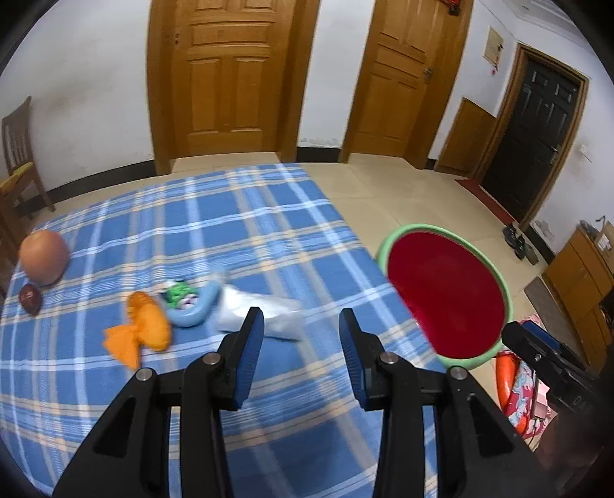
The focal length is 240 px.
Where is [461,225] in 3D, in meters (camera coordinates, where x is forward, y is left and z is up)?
(1.462, -1.162, 0.209)

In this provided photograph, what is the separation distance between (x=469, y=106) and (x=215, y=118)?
228.9cm

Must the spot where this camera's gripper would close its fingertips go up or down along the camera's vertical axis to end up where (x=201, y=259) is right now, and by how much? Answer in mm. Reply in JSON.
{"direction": "up", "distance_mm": 29}

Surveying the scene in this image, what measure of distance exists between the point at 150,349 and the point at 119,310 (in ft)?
0.187

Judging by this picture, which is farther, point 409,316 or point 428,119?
point 428,119

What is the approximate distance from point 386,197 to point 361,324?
4.792 ft

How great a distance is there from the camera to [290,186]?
1.130 ft

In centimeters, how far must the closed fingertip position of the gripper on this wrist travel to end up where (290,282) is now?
10.1

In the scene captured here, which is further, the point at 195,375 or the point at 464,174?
the point at 464,174

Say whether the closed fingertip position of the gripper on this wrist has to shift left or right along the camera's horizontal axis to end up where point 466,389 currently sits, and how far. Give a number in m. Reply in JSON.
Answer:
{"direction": "right", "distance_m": 0.054}

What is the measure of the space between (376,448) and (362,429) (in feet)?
0.071

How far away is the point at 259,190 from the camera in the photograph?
0.328 meters

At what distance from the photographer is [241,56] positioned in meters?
1.101

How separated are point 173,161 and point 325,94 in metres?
1.165

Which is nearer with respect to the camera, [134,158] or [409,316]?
[409,316]

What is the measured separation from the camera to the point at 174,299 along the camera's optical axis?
0.595ft

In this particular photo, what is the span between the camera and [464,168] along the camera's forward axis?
2190mm

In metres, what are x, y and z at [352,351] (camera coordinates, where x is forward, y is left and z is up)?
(0.089, -0.020, -0.040)

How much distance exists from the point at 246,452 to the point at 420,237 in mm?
387

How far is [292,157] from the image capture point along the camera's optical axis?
159.4 cm

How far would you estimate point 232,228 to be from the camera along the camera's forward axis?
10.61 inches

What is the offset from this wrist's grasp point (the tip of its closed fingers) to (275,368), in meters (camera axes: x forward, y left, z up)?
(0.041, 0.023, -0.057)

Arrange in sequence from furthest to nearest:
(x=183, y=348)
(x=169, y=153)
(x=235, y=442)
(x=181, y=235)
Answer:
(x=169, y=153), (x=181, y=235), (x=183, y=348), (x=235, y=442)

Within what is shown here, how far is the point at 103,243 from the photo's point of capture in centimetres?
22.3

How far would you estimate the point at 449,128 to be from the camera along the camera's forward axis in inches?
68.66

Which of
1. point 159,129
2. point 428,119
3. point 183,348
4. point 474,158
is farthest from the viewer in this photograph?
point 474,158

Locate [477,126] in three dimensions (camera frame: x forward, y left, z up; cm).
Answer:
(173.8, -186.1, 135.9)
